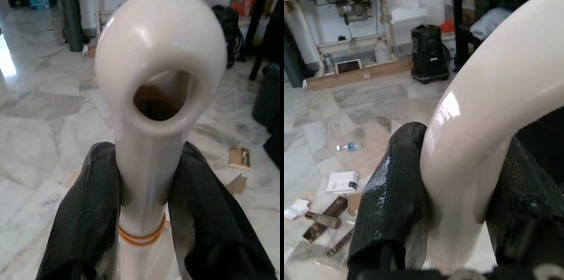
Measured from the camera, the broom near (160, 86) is 0.06 m away.
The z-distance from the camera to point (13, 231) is 0.87 m.
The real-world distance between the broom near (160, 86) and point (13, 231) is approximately 1.01 m.
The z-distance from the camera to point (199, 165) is 0.08 m.
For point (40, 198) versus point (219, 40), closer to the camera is point (219, 40).
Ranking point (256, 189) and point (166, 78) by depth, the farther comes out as point (256, 189).
